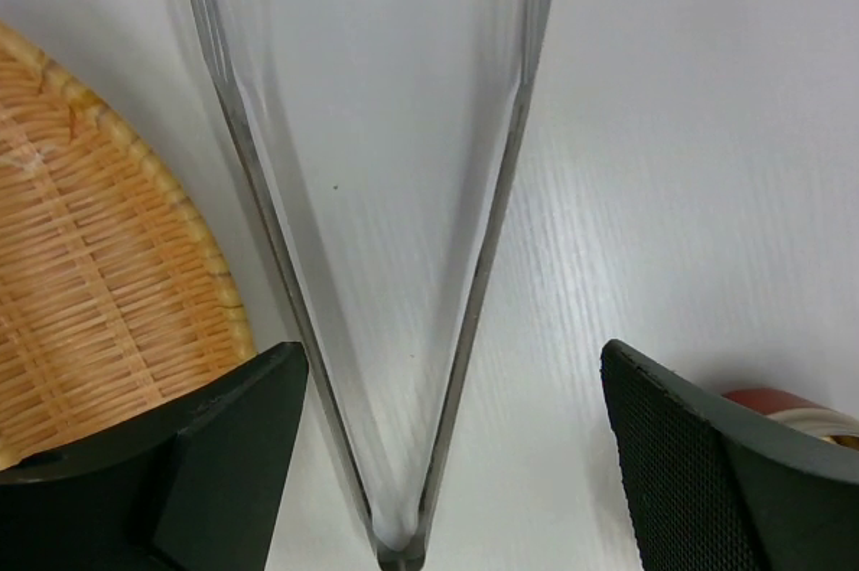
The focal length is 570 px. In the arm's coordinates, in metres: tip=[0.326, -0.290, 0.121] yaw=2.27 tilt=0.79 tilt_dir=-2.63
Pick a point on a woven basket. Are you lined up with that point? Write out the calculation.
Woven basket: pixel (108, 304)
Spot straight below the gripper: (411, 306)
Offset right in the image: about -0.120 m
Offset up in the image: about 0.005 m
Image right, in the arm's axes = (cos(yaw), sin(yaw)) = (cos(2.27), sin(2.27)) = (-0.644, 0.765)
Image up, in the arm's axes = (-sin(yaw), cos(yaw)) = (-0.765, -0.644)
Move = offset right * image right + offset up * image up = -0.120 * (-0.644, 0.765) + 0.005 * (-0.765, -0.644) = (0.073, -0.095) m
New position = tip + move = (0.326, -0.290) + (0.073, -0.095) = (0.399, -0.385) m
Length of the move = sqrt(0.073^2 + (-0.095)^2) = 0.120 m
Lined up (within 0.02 m)? 0.120 >= 0.02, so no
